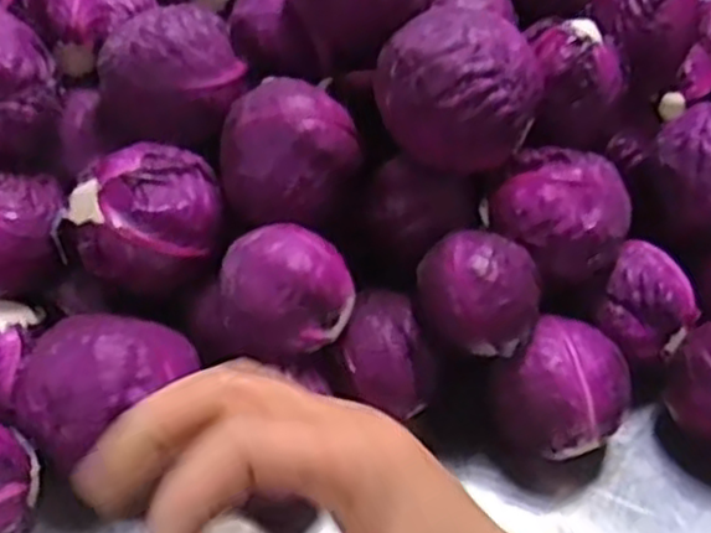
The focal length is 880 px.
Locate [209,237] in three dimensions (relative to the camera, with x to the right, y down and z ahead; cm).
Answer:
(-10.7, -2.1, 65.1)

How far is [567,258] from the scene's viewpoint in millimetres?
680

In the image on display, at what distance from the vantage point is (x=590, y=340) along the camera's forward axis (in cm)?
66.8

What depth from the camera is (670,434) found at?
0.715m

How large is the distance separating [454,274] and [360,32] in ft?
0.680

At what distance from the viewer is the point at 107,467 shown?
23.0 cm

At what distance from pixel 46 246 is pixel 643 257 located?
477 mm

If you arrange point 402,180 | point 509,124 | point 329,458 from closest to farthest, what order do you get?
point 329,458, point 509,124, point 402,180

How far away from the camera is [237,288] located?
2.016 feet

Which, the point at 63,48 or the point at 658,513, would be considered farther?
the point at 63,48

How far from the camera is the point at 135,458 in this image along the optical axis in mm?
231

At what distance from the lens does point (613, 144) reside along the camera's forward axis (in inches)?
30.20

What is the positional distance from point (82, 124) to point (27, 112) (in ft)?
0.277

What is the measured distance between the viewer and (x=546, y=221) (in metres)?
0.671

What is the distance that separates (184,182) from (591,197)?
311 millimetres

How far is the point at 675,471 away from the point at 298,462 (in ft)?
1.822

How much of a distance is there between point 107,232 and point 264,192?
0.381 ft

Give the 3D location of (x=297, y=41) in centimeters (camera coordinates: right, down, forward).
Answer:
(-4.8, -18.7, 73.1)

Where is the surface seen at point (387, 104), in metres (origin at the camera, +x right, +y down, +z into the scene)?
(0.024, -0.121, 0.654)

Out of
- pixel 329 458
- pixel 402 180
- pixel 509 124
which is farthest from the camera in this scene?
pixel 402 180

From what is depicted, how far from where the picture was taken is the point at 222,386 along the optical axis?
0.789 feet

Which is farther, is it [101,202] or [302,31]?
[302,31]

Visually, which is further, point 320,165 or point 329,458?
point 320,165
